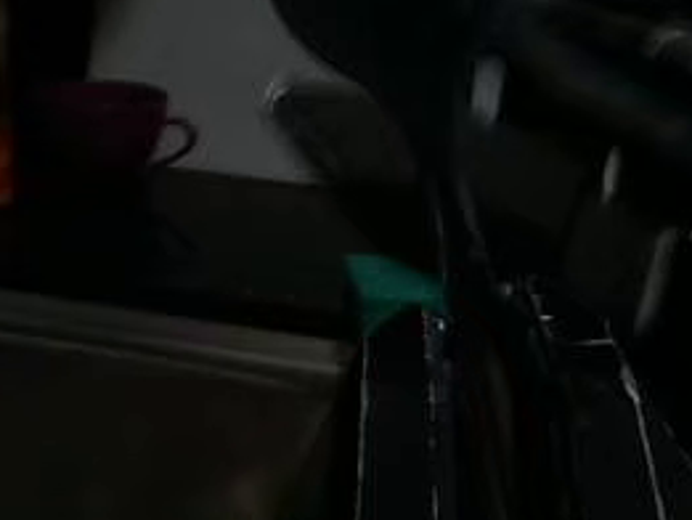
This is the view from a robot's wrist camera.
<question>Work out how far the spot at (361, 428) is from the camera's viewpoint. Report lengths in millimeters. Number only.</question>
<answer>83</answer>
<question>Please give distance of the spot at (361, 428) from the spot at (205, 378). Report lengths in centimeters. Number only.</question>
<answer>51.1</answer>
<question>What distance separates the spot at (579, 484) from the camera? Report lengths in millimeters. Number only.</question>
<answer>74</answer>
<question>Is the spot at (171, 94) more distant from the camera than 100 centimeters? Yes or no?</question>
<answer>no</answer>
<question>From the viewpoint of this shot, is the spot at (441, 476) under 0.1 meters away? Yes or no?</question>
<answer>yes</answer>
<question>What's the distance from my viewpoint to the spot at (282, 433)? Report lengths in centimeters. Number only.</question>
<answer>58.3</answer>
